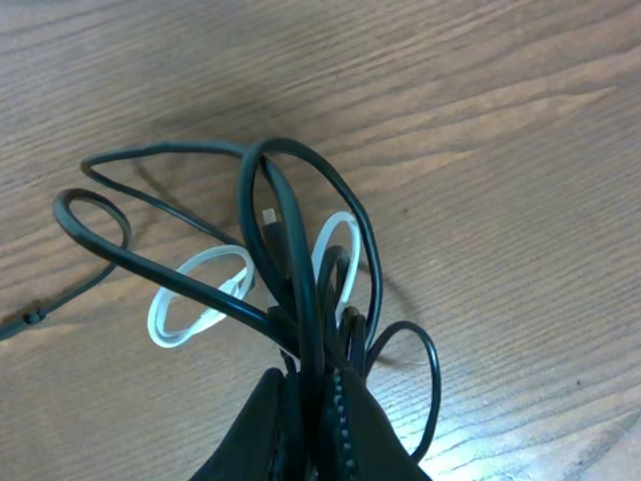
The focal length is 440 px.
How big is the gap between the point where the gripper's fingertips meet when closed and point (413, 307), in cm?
18.0

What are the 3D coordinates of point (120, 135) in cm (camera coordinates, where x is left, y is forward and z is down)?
(13.3, 28.6, -7.0)

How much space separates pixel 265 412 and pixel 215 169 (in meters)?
0.230

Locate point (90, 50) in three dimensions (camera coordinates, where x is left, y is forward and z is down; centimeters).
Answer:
(16.0, 29.7, -13.2)

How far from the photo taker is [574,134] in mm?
281

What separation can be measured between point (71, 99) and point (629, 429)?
0.408 m

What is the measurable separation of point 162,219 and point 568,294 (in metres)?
0.257

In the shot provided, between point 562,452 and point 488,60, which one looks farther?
point 488,60

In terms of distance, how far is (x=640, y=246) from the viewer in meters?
0.269

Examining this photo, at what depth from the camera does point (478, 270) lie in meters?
0.268

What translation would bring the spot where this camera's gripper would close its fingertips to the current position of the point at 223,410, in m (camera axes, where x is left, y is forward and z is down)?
(0.055, 0.163, 0.068)

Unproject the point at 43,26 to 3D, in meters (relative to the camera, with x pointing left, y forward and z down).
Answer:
(0.196, 0.300, -0.152)

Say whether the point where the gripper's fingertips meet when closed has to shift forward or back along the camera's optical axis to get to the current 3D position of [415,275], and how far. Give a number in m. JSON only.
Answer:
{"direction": "forward", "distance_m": 0.173}

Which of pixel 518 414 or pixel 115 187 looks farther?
pixel 115 187

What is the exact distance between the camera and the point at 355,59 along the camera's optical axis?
29.2 centimetres

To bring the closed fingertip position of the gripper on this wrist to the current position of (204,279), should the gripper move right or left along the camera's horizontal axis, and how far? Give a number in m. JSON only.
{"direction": "left", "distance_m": 0.070}

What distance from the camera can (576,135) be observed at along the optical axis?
28.1 centimetres

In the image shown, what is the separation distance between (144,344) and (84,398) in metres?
0.049

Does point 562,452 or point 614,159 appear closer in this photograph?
point 562,452

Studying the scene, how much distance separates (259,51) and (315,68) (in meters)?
0.041

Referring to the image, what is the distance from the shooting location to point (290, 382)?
3.44 inches

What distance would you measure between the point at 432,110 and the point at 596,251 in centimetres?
13.5

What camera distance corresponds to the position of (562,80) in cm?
28.7

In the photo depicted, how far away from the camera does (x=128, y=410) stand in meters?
0.259

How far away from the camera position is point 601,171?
10.91 inches
